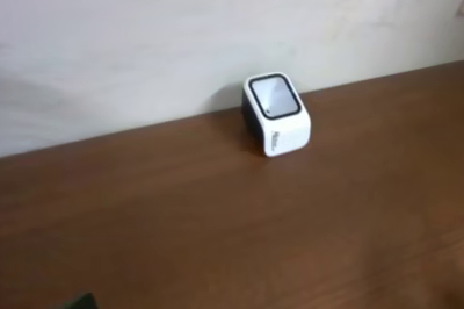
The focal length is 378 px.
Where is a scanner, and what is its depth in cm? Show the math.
Pixel: (277, 114)
Endpoints: (254, 76), (291, 150)
Size in the image = sqrt((291 - 254)**2 + (150 - 76)**2) = 83 px
Physical size ~ 13.9 cm
Distance = focal length * physical size / size in the image = 378 * 13.9 / 83 = 63.3 cm
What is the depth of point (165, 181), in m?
0.579
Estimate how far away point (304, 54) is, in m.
0.717
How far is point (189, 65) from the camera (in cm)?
61.7
